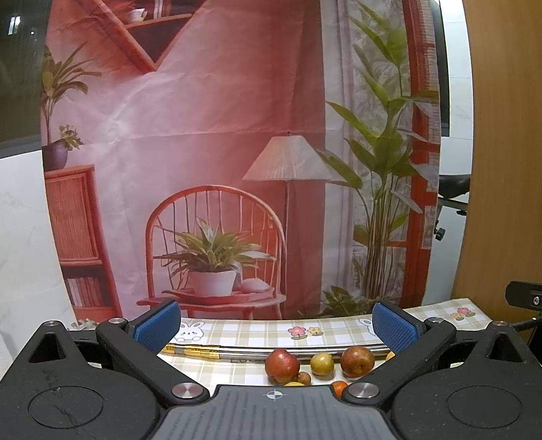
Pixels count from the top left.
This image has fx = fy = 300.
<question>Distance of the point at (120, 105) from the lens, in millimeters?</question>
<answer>656</answer>
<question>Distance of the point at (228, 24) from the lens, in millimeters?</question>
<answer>640</answer>
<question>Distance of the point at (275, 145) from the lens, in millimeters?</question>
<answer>751</answer>
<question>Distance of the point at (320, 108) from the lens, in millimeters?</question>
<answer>733</answer>
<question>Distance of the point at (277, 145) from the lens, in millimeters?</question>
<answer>752</answer>
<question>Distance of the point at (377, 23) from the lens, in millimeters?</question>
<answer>673</answer>
